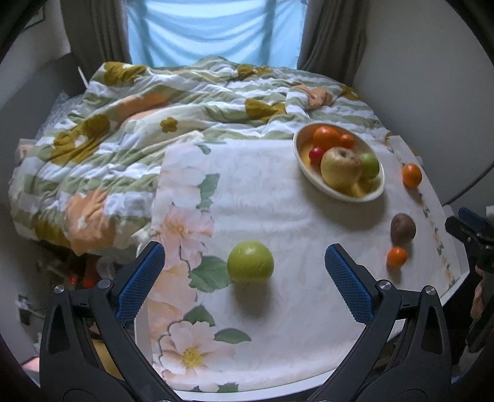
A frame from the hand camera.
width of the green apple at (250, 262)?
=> Around 5.2 cm across.
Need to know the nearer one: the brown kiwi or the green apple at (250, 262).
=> Pretty sure it's the green apple.
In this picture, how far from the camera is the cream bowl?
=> Maybe 28.9 cm.
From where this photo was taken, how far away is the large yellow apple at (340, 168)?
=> Estimated at 26.3 cm.
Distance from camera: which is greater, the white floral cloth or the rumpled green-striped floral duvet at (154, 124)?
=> The rumpled green-striped floral duvet lies farther out.
